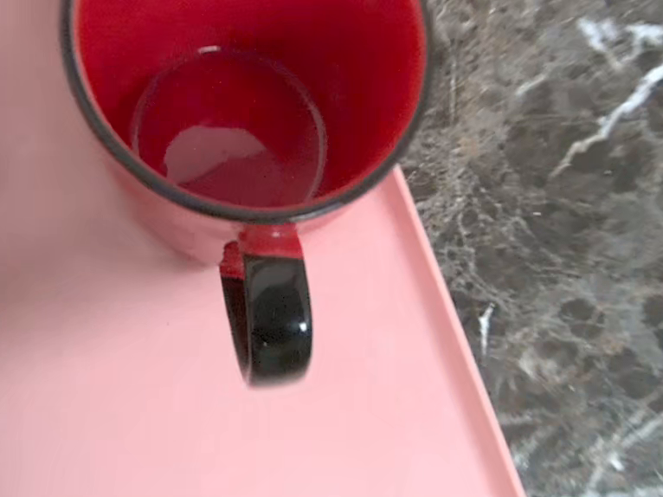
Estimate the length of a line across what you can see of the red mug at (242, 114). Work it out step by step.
Actual size ≈ 8.4 cm
Edges: (123, 181), (427, 13)
Size in pixels = √((427 − 123)² + (181 − 13)²) = 347 px
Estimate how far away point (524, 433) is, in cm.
21.6
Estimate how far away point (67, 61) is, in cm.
12.6
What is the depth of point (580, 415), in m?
0.221
